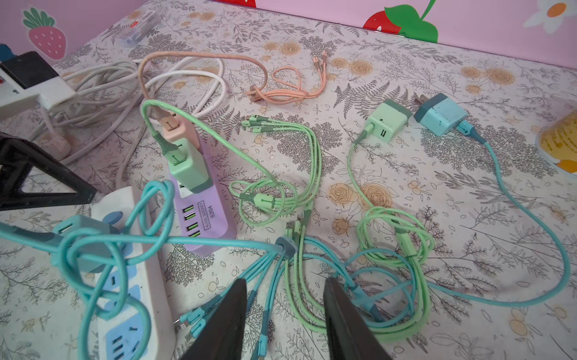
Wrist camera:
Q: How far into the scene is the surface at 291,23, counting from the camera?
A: It's about 45.7 centimeters away.
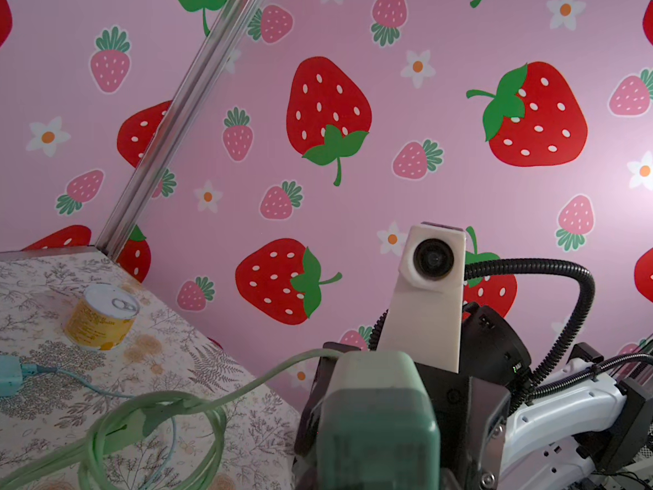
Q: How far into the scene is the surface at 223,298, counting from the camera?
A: It's about 83.2 centimeters away.
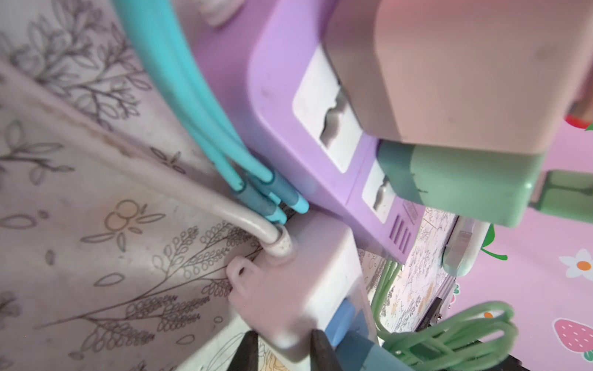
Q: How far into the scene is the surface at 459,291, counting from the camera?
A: It's about 68.5 centimeters away.
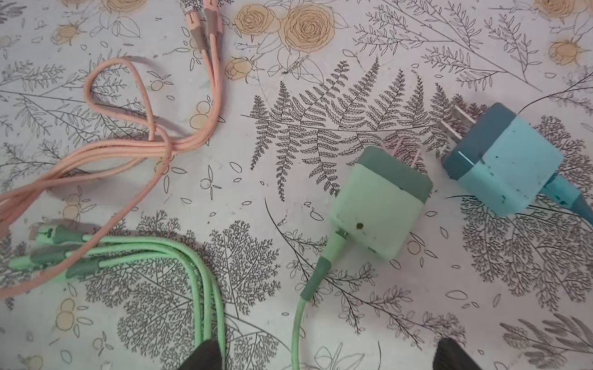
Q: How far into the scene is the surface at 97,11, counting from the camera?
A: It's about 25.3 centimeters away.
